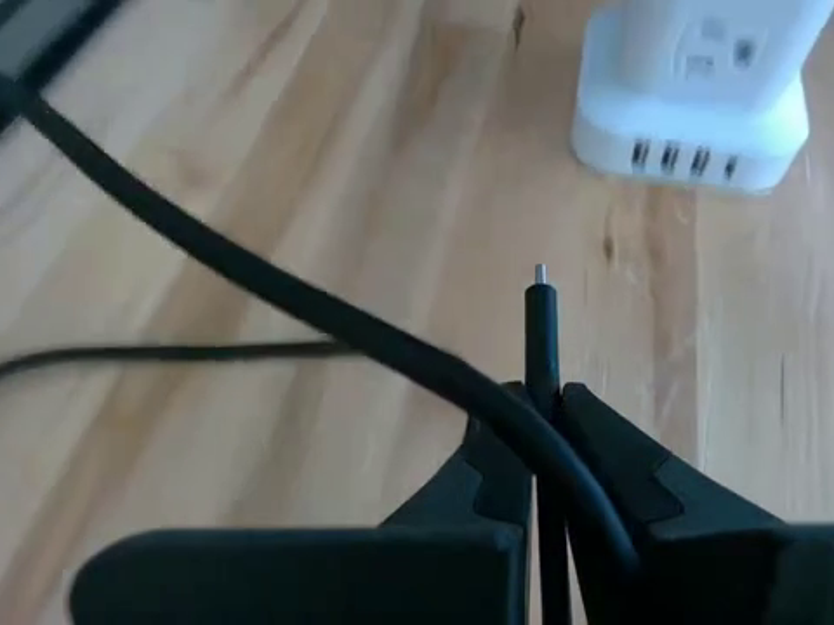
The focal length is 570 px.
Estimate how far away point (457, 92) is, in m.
0.241
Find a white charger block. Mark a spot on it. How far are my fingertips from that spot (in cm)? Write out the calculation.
Where the fingertips would meet: at (549, 410), depth ≈ 10.9 cm
White charger block: at (699, 77), depth ≈ 19.3 cm
Forward = object depth - fingertip depth = 19.3 - 10.9 = 8.4 cm
Right of the fingertips ≈ 6.0 cm
Down from the fingertips ≈ -10.0 cm
Total distance = sqrt(forward^2 + right^2 + down^2) = sqrt(8.4^2 + 6.0^2 + (-10.0)^2) = 14.4 cm
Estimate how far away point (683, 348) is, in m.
0.181
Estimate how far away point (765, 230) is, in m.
0.206
